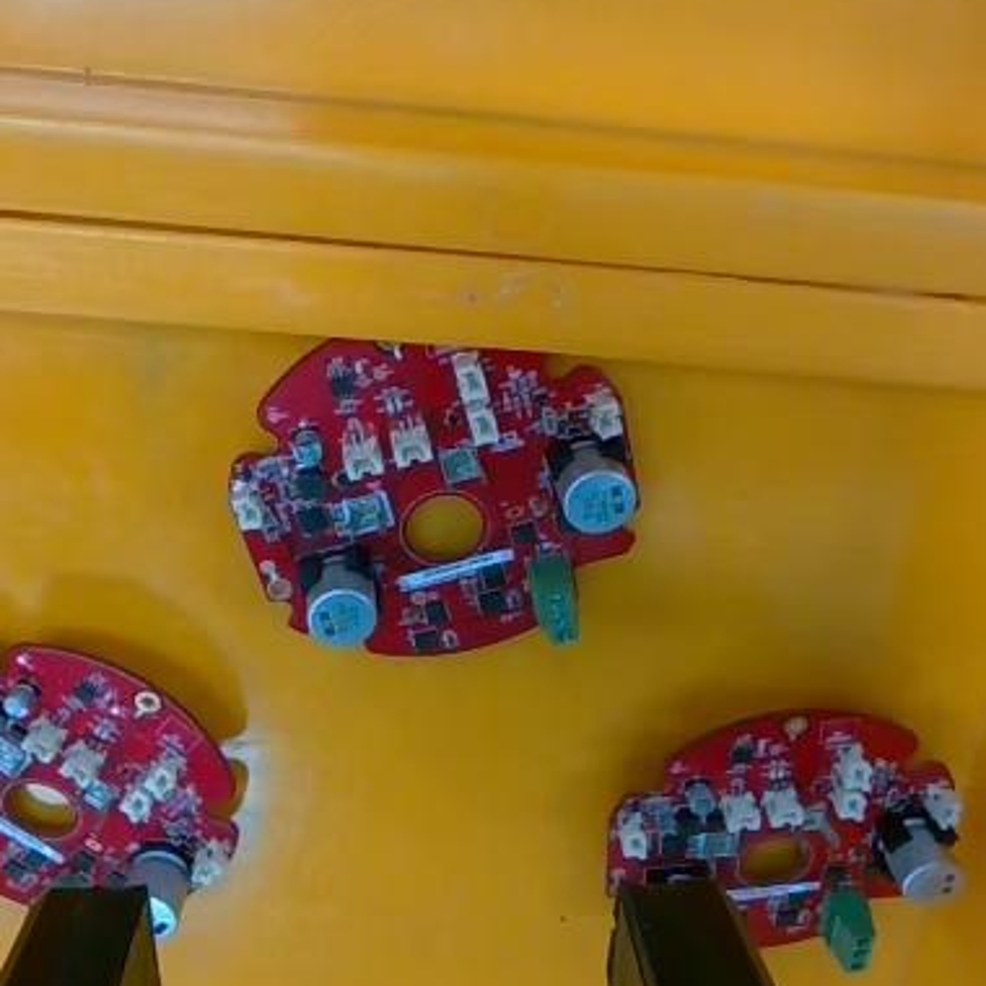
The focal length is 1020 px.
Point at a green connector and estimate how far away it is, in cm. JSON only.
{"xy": [844, 922], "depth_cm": 27.8}
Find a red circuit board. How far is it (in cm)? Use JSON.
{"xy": [128, 727], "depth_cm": 24.8}
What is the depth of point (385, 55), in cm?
21.3
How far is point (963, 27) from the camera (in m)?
0.215
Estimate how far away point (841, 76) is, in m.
0.217
